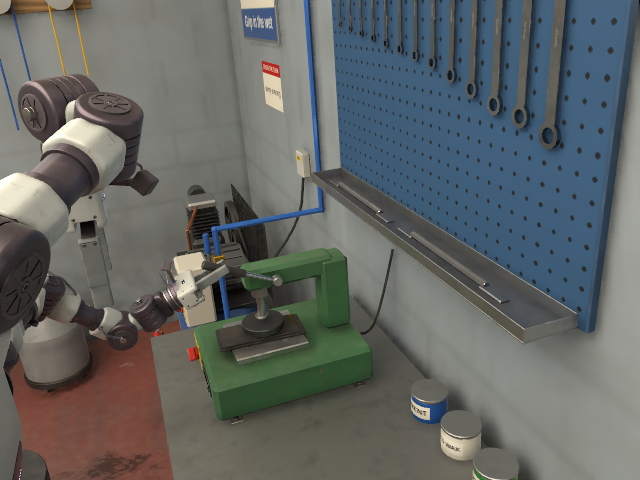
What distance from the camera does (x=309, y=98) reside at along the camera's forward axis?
7.008 ft

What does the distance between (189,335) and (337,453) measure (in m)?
0.734

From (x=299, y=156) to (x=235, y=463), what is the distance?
1275mm

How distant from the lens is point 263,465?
52.31 inches

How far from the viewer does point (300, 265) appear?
154.4 centimetres

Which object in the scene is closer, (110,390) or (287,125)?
(287,125)

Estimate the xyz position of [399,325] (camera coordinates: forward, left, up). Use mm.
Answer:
(1743, -241, -260)

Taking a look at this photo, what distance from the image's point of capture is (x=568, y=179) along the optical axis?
36.36 inches

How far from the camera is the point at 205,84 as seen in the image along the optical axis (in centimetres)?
326.3

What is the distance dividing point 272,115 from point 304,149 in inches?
18.27

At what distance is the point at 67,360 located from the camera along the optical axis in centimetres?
302.5

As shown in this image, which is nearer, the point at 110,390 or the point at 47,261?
the point at 47,261

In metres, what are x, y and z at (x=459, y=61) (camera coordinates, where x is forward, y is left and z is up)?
(1.146, -0.278, 0.356)

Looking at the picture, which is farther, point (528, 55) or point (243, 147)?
point (243, 147)

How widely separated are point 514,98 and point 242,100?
96.34 inches

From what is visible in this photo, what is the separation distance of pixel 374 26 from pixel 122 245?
242.4 centimetres

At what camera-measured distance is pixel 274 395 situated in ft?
4.905

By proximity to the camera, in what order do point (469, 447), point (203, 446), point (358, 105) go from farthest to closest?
point (358, 105) → point (203, 446) → point (469, 447)

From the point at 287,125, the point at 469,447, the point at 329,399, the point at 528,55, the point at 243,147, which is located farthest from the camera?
the point at 243,147

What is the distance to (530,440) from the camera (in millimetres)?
1202

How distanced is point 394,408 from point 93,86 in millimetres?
1111

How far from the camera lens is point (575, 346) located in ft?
3.328

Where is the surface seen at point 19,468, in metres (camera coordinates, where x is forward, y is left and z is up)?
(0.855, 0.447, -0.340)
